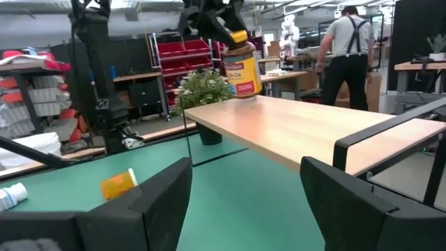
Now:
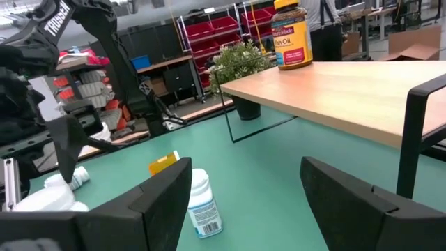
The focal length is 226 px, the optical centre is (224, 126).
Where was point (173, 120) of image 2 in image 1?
[133, 138]
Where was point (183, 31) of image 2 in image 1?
[155, 47]
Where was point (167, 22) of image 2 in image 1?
[139, 37]
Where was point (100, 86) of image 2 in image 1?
[55, 92]
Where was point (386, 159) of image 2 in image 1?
hidden
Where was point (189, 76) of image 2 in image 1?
[155, 92]
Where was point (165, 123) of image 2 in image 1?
[124, 141]
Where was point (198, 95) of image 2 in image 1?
[164, 113]
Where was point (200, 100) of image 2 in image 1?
[165, 117]
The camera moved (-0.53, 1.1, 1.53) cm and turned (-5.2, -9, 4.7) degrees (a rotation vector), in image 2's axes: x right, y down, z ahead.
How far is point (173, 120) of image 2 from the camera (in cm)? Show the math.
Match in image 1: (133, 138)
Lens distortion: small
Corrected for the turn = (133, 138) rotated by (5.2, 9, -4.7) degrees = (173, 123)
Shift in y = 123 - 120 = 3 px, too small to triangulate
Depth by eye: about 74.0 cm
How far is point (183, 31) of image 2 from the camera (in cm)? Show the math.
Match in image 1: (155, 47)
Lens distortion: small
Corrected for the turn = (155, 47) rotated by (5.2, 9, -4.7) degrees = (184, 31)
Shift in x = 184 - 183 = 1 px, too small to triangulate
Depth by eye: about 426.0 cm
